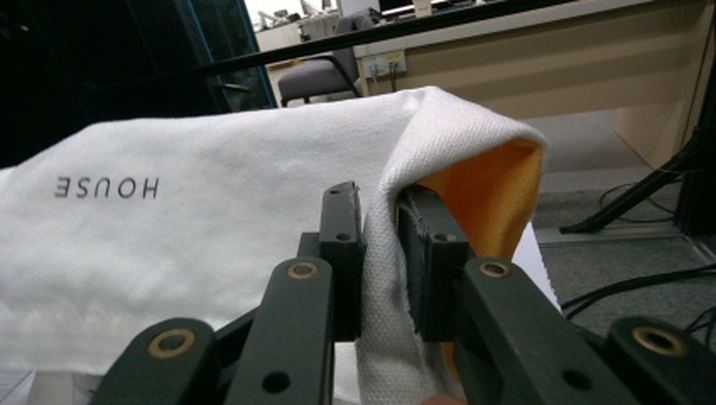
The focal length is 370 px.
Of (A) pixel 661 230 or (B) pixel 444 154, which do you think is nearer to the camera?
(B) pixel 444 154

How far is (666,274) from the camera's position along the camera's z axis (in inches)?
42.92

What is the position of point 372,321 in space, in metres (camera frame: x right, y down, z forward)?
(0.004, 0.028, 0.086)

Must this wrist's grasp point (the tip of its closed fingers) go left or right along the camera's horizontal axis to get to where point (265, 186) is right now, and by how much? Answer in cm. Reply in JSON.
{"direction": "left", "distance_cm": 5.0}

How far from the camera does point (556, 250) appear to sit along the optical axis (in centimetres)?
128.9

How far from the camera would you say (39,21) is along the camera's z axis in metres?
1.265

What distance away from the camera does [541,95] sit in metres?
1.429

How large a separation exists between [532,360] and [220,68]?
53.54 inches

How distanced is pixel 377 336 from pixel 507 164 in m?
0.078

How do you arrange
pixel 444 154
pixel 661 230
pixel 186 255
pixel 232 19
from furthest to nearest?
pixel 232 19 > pixel 661 230 > pixel 186 255 > pixel 444 154

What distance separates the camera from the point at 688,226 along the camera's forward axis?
3.887 feet

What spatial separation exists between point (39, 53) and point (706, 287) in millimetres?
2227

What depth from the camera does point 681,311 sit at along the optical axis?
3.254ft

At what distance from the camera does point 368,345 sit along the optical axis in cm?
8.7

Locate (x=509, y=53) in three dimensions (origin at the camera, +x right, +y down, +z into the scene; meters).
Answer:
(0.569, -0.558, 1.368)

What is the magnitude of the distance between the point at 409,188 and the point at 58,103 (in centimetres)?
167.8

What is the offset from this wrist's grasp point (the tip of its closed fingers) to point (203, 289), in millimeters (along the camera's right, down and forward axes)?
(-81, 34, 58)

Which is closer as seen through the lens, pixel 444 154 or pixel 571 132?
pixel 444 154

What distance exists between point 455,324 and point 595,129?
2355 mm

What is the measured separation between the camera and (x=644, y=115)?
5.292ft

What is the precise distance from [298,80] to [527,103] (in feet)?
7.279

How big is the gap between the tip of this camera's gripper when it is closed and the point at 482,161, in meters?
0.048

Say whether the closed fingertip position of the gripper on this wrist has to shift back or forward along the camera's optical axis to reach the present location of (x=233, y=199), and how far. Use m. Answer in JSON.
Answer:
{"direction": "forward", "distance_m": 0.055}

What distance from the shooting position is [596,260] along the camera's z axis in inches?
47.36

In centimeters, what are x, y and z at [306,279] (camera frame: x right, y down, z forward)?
(-0.9, 1.4, 6.7)

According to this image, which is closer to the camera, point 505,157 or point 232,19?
point 505,157

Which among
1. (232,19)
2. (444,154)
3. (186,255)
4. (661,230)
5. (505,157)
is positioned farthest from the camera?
(232,19)
